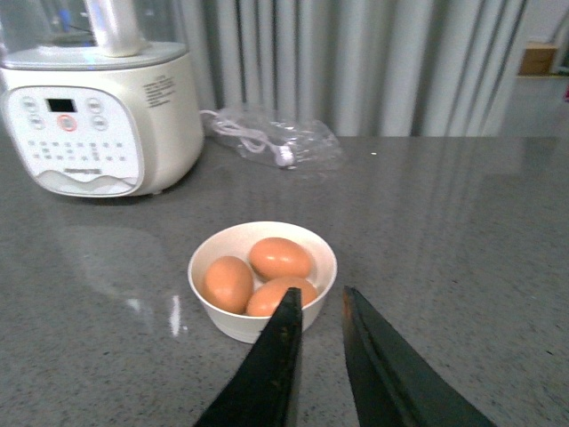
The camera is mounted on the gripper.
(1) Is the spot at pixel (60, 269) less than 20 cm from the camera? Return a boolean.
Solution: false
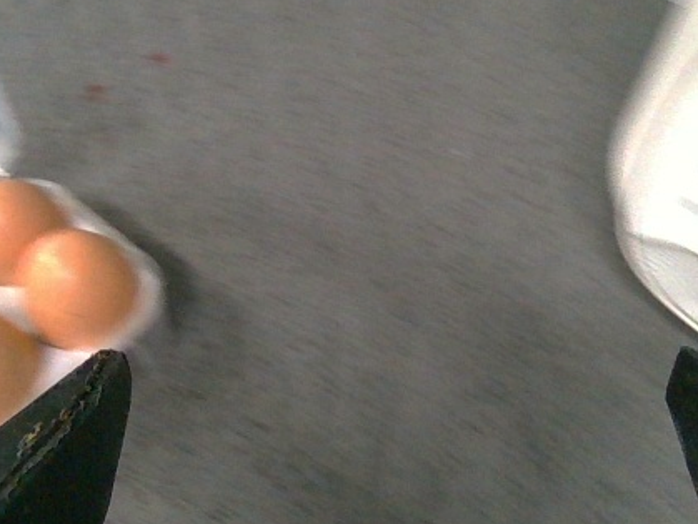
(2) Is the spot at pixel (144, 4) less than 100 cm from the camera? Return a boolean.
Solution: true
